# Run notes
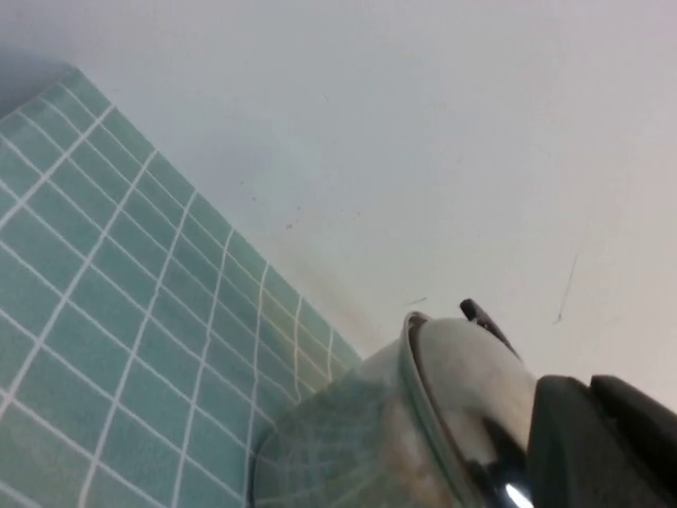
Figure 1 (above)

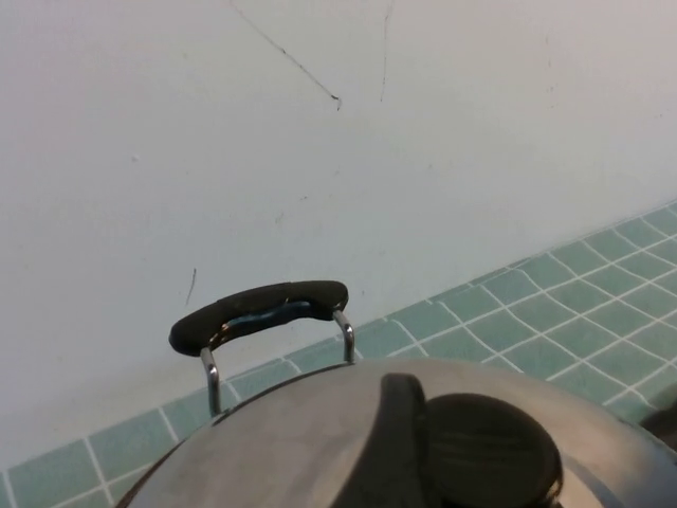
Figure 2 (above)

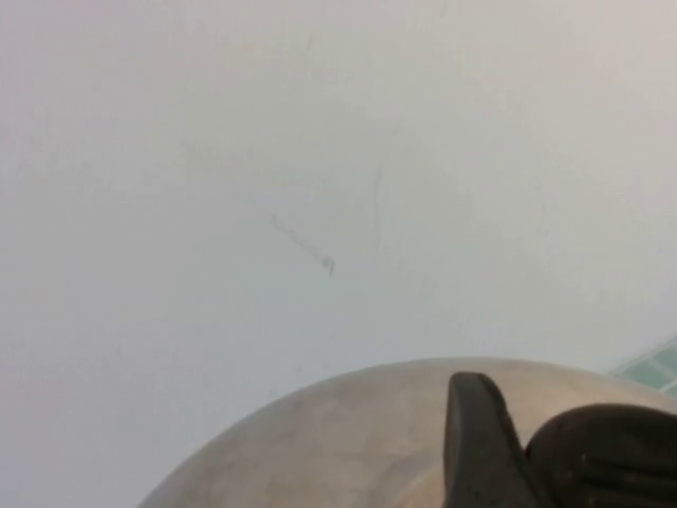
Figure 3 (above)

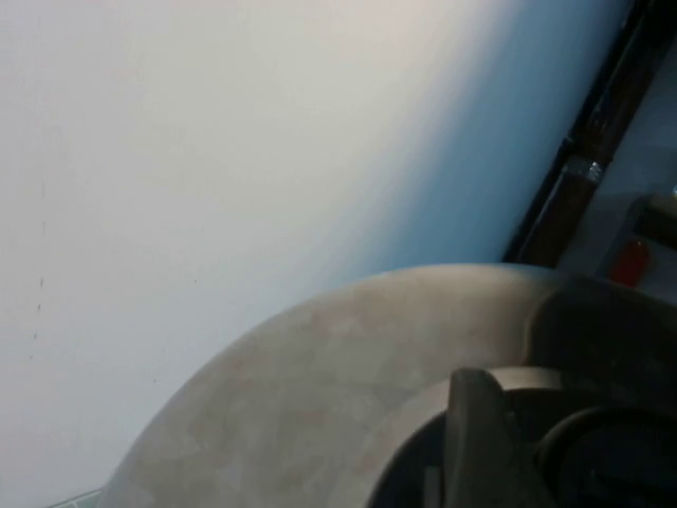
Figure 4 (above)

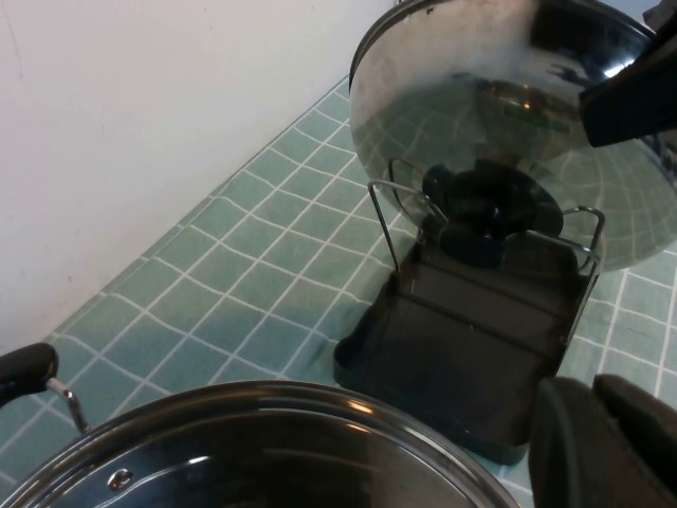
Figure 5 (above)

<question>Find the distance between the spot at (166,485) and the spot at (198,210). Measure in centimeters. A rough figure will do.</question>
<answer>39 centimeters</answer>
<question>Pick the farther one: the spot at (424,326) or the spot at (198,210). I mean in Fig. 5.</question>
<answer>the spot at (198,210)</answer>
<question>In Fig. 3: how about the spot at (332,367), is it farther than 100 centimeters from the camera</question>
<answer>no</answer>
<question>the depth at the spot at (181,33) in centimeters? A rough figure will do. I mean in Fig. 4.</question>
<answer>42 centimeters</answer>
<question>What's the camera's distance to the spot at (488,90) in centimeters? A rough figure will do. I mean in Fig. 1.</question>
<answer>54 centimeters</answer>
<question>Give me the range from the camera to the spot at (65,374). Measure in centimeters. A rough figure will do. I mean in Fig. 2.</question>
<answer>40 centimeters</answer>
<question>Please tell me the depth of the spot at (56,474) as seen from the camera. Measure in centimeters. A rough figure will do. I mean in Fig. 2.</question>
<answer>41 centimeters</answer>
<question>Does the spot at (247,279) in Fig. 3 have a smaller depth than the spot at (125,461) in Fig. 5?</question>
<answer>no</answer>
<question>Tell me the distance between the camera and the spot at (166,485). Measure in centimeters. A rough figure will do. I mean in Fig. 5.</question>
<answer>31 centimeters</answer>
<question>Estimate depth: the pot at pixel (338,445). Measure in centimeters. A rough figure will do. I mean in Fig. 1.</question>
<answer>34 centimeters</answer>
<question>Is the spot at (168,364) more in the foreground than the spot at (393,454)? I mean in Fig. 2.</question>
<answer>no</answer>
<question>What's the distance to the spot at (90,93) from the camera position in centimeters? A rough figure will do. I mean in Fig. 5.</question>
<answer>45 centimeters</answer>
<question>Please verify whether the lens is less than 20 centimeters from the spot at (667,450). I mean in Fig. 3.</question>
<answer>yes</answer>
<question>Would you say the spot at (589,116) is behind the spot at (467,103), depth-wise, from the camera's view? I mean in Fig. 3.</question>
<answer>yes</answer>
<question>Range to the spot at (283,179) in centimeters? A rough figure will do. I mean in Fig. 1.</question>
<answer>57 centimeters</answer>
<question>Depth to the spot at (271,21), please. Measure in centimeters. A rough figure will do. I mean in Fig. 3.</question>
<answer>35 centimeters</answer>
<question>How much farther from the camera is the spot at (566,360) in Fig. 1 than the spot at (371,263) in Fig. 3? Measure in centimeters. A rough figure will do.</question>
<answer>25 centimeters</answer>
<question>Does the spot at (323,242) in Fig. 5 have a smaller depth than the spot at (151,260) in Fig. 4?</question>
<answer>no</answer>
